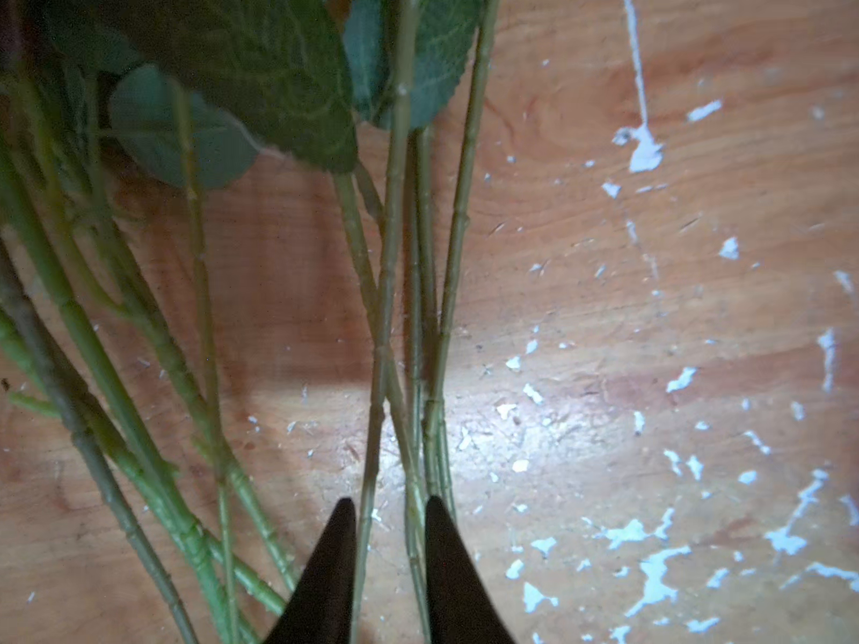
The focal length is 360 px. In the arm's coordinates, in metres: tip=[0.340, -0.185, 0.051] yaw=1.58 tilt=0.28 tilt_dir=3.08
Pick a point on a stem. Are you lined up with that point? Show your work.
Stem: pixel (437, 381)
Where the gripper would land: (380, 435)
Gap right in the image ~ 0.020 m
Gap up in the image ~ 0.021 m
Image right, in the arm's axes = (cos(yaw), sin(yaw)) = (cos(1.58), sin(1.58)) = (-0.009, 1.000)
Image up, in the arm's axes = (-sin(yaw), cos(yaw)) = (-1.000, -0.009)
Move = gap right * image right + gap up * image up = 0.020 * (-0.009, 1.000) + 0.021 * (-1.000, -0.009) = (-0.021, 0.020) m
Goal = tip + move = (0.340, -0.185) + (-0.021, 0.020) = (0.319, -0.165) m
Distance to move = sqrt((-0.021)**2 + 0.020**2) = 0.029 m
Lined up (within 0.02 m)? 0.029 >= 0.02, so no
